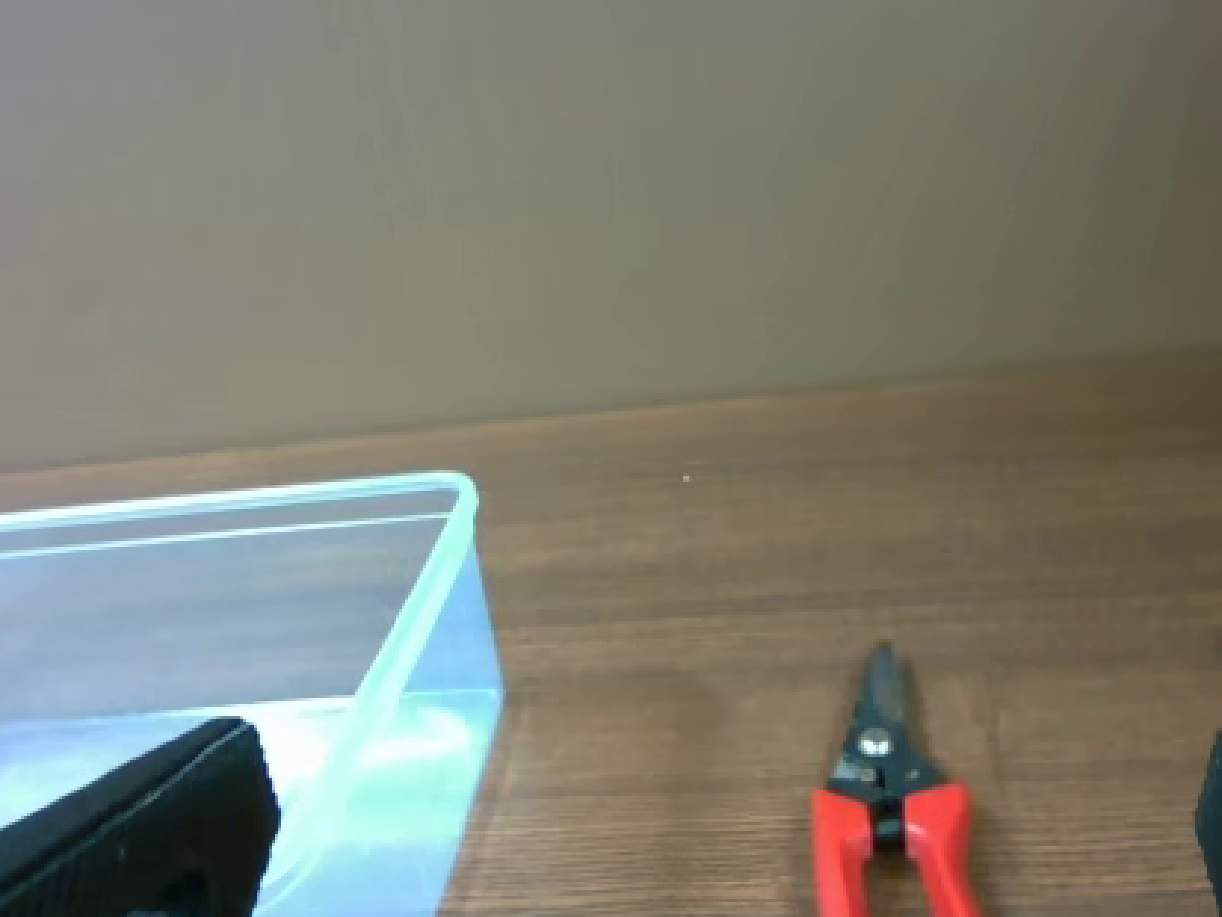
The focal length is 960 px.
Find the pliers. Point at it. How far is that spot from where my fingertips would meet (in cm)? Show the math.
Where the fingertips would meet: pixel (737, 771), depth: about 9.5 cm
Pliers: pixel (889, 806), depth: about 30.4 cm
Ahead = object depth - fingertip depth = 30.4 - 9.5 = 20.9 cm
Right of the fingertips: about 4.8 cm
Down from the fingertips: about 8.8 cm
Distance = sqrt(ahead^2 + right^2 + down^2) = sqrt(20.9^2 + 4.8^2 + 8.8^2) = 23.2 cm
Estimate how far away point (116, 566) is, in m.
0.359
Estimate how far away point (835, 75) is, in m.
0.554
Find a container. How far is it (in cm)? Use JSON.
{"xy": [28, 640], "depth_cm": 37.2}
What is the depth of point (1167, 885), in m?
0.279
